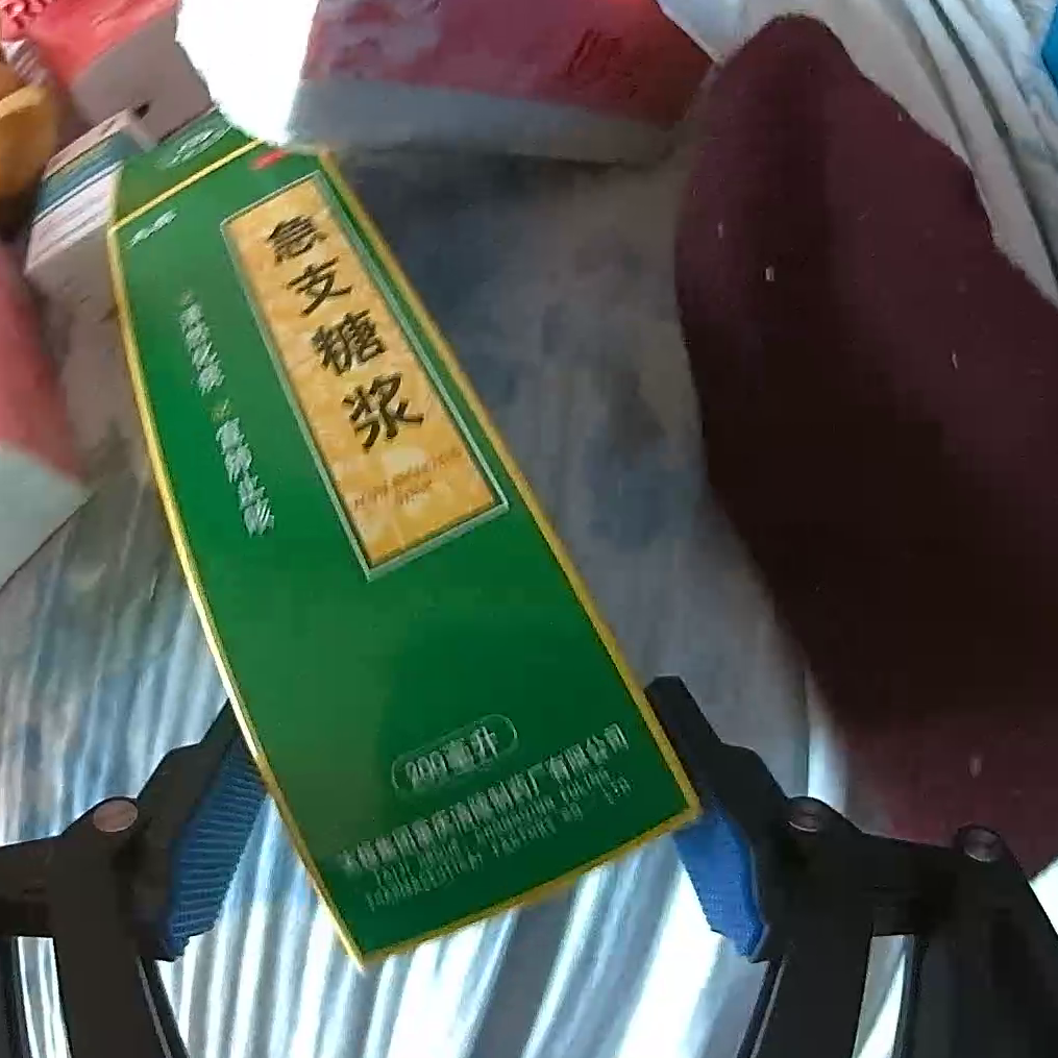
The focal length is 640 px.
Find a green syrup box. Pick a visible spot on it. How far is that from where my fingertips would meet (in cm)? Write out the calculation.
Where the fingertips would meet: at (468, 691), depth ≈ 12.9 cm
Green syrup box: at (369, 471), depth ≈ 10.0 cm
Forward = object depth - fingertip depth = 10.0 - 12.9 = -2.9 cm
Right of the fingertips ≈ -1.6 cm
Down from the fingertips ≈ -4.3 cm
Total distance = √(forward² + right² + down²) = √((-2.9)² + (-1.6)² + (-4.3)²) = 5.4 cm
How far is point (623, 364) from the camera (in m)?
0.14
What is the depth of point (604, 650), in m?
0.09
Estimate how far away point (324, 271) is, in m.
0.11
